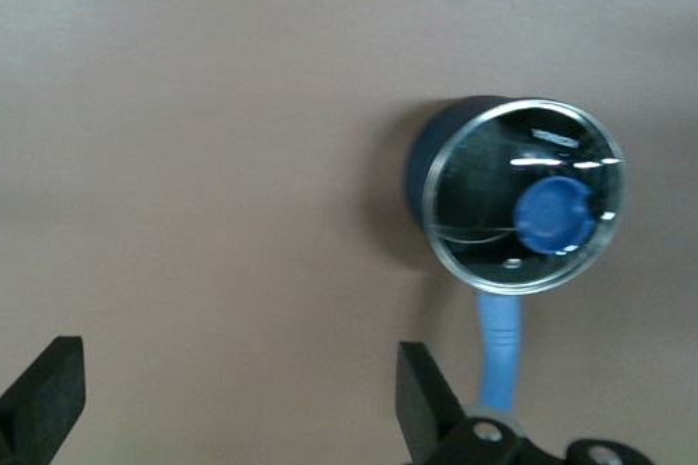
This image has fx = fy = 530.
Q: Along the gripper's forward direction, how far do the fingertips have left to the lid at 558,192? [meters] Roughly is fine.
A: About 0.24 m.
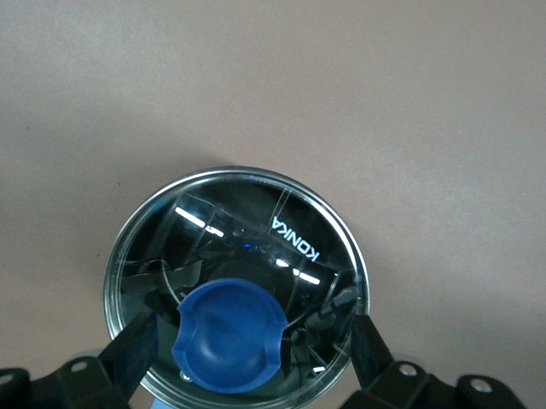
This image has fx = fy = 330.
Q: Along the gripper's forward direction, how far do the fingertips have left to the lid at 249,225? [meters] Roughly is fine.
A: About 0.07 m.
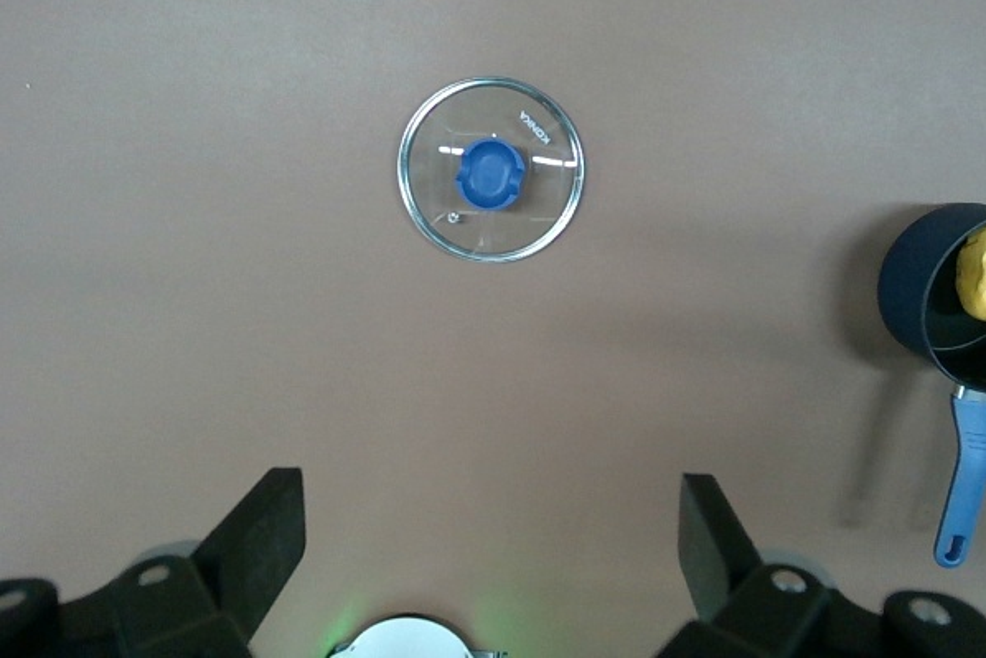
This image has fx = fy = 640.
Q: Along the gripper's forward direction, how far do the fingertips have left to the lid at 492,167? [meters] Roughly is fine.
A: About 0.39 m.
